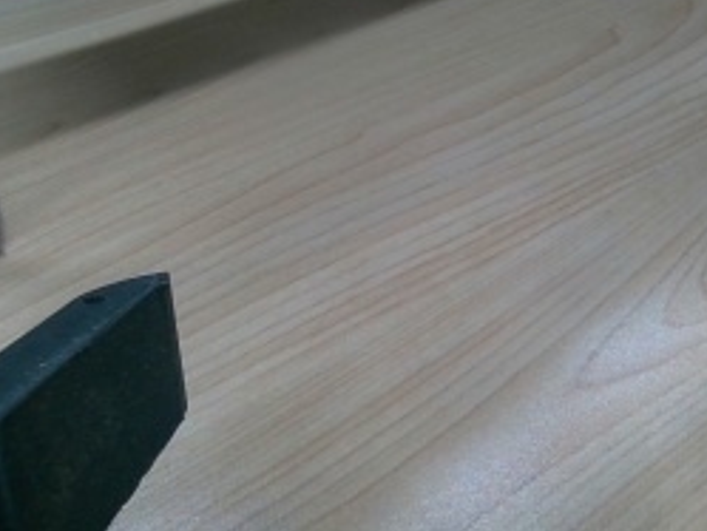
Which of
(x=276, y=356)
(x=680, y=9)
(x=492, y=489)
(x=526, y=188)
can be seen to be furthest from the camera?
(x=680, y=9)

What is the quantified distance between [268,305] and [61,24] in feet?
0.566

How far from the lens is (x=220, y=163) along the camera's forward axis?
0.164 metres

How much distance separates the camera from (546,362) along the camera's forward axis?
0.108 meters

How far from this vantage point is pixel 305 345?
118 mm

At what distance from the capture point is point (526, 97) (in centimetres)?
17.1

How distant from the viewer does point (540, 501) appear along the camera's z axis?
90mm

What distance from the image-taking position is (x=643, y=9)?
0.676ft

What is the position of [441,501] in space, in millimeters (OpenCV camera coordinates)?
(13, 36, 92)

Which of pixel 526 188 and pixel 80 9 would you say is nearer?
pixel 526 188

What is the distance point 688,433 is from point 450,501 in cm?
4.0

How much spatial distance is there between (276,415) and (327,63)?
0.416ft

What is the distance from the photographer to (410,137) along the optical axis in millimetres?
163

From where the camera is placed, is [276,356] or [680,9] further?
[680,9]

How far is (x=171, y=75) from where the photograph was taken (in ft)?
0.659

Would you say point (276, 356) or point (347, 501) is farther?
point (276, 356)

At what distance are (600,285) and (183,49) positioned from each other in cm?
16.1

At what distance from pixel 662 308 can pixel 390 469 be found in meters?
0.060

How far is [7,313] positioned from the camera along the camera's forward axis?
132 millimetres

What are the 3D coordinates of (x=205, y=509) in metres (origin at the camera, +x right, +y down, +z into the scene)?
(-0.022, 0.037, 0.097)

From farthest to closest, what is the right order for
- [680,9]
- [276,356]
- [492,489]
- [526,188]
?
[680,9] → [526,188] → [276,356] → [492,489]

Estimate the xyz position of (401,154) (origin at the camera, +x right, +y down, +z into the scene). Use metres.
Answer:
(0.013, -0.028, 0.158)

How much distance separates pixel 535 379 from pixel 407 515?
0.032 m
